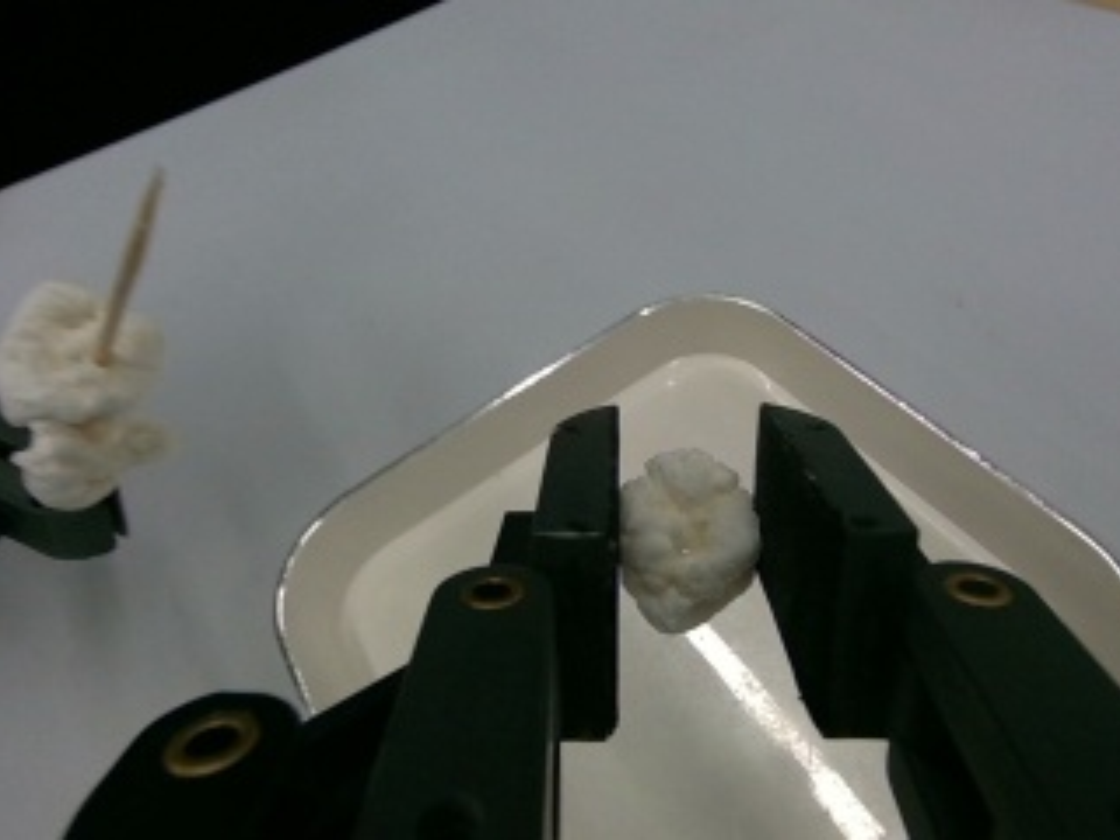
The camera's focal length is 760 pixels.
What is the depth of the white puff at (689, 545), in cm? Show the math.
Physical span ~ 2.1 cm
Edge pixels: (689, 449), (689, 628)
Span in the image = 628 - 449 = 179 px
Depth = focal length * physical span / span in the image = 760 * 2.1 / 179 = 8.9 cm
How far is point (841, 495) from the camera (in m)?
0.077
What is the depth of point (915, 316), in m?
0.226
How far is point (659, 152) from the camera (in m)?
0.309
